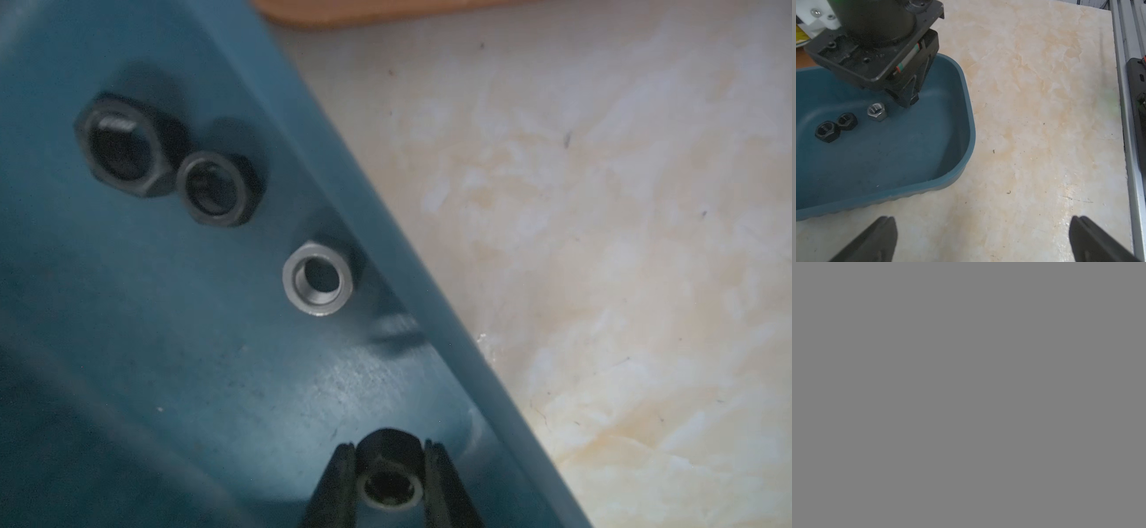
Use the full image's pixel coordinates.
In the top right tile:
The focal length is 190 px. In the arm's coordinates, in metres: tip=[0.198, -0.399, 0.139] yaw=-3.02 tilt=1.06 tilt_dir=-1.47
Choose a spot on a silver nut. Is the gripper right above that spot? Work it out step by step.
Silver nut: pixel (876, 111)
Where the gripper would land: (974, 235)
Gap right in the image ≈ -0.134 m
Gap up in the image ≈ 0.135 m
Image right, in the arm's axes = (cos(yaw), sin(yaw)) = (cos(-3.02), sin(-3.02)) = (-0.993, -0.121)
Image up, in the arm's axes = (-sin(yaw), cos(yaw)) = (0.121, -0.993)
Move = gap right * image right + gap up * image up = -0.134 * (-0.993, -0.121) + 0.135 * (0.121, -0.993) = (0.149, -0.118) m
New position = tip + move = (0.198, -0.399) + (0.149, -0.118) = (0.347, -0.517) m
Distance to move = sqrt(0.149^2 + (-0.118)^2) = 0.190 m
Lined up (within 0.02 m)? 0.190 >= 0.02, so no
